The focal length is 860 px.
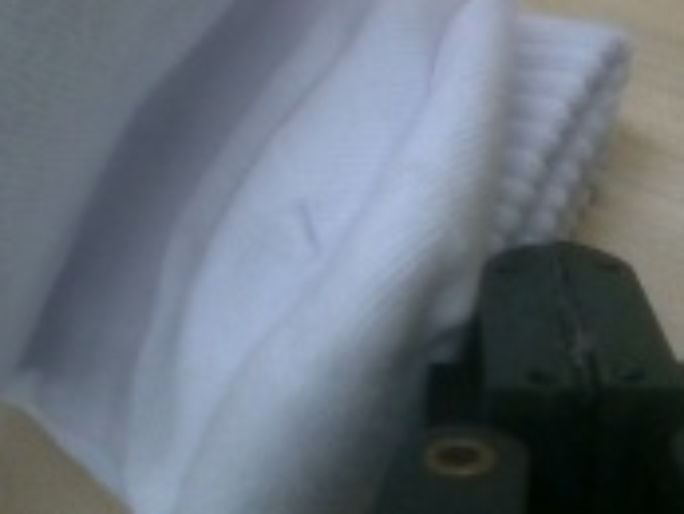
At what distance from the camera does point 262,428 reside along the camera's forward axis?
81 mm

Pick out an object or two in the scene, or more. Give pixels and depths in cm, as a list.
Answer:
- sock (187, 179): 9.5 cm

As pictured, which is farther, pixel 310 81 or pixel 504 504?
pixel 310 81

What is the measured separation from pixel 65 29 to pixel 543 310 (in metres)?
0.050

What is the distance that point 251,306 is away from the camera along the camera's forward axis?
9.0 cm

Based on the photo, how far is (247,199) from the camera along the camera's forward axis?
0.092 metres

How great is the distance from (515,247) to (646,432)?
0.027 meters

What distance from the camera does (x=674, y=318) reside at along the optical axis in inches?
4.20

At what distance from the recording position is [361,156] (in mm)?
90

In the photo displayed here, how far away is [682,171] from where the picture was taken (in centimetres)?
11.1

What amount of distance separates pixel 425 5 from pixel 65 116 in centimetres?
3.9

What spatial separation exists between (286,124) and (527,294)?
0.103 ft

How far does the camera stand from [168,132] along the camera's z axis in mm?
94

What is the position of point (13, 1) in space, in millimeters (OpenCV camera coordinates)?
(-26, -21, 74)

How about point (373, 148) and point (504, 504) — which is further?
point (373, 148)

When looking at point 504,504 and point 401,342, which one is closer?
point 504,504

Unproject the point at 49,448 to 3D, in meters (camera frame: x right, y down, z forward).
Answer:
(-0.043, 0.029, 0.136)

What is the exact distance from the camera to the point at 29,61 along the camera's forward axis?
7.8 cm
